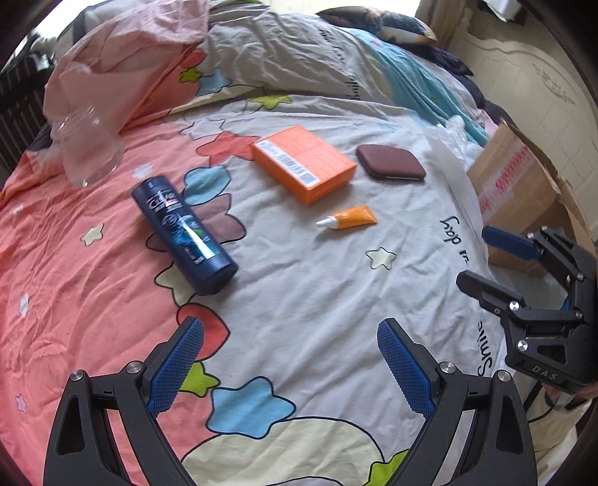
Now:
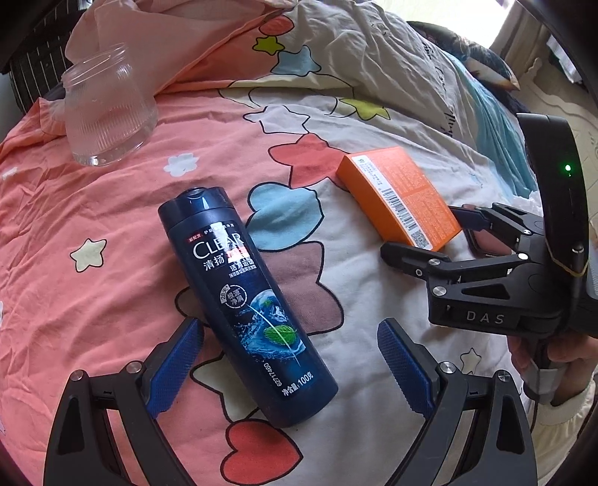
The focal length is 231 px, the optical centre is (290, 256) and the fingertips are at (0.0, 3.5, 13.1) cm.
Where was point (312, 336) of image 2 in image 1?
[224, 244]
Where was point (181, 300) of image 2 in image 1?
[149, 241]
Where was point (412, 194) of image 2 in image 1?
[303, 153]
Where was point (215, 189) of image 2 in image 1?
[160, 176]
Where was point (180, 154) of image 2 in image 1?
[142, 166]
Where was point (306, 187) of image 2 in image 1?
[219, 164]
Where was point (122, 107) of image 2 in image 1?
[99, 144]
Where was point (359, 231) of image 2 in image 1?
[257, 181]
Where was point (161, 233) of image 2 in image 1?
[135, 210]
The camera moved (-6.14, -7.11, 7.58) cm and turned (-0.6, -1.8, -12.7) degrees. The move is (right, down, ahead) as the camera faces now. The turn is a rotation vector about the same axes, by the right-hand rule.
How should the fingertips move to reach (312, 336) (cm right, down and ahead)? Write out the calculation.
In image 1: (224, 244)
Lens distortion: small
Corrected for the turn = (224, 244) rotated by (0.6, 1.8, 12.7) degrees = (236, 228)
Parallax in y = 228 - 336 = -108 px
Pixels from centre = 228 - 256 = -28 px
Depth = (focal length * move down - pixels from centre * move ahead) / parallax = (231 * (-7.11) - (-28) * 7.58) / (-108) = (-1642.41 - (-212.24)) / (-108) = -1430.17 / (-108) = 13.2 cm
Right of the camera ≈ 1.4 cm
Down from the camera ≈ 4.8 cm
Offset = (right, down, depth) - fingertips = (1.4, 4.8, 13.2) - (0.0, 3.5, 13.1) = (1.4, 1.3, 0.1) cm
Between the fingers? maybe
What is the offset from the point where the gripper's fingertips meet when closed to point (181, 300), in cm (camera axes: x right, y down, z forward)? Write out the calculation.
In image 1: (149, 241)
Lens distortion: too large to triangulate
Depth ≈ 12.1 cm
Right of the camera ≈ -6.3 cm
Down from the camera ≈ 2.5 cm
Offset = (right, down, depth) - fingertips = (-6.3, 2.5, 12.1) - (0.0, 3.5, 13.1) = (-6.3, -1.0, -1.0) cm
Between the fingers? no
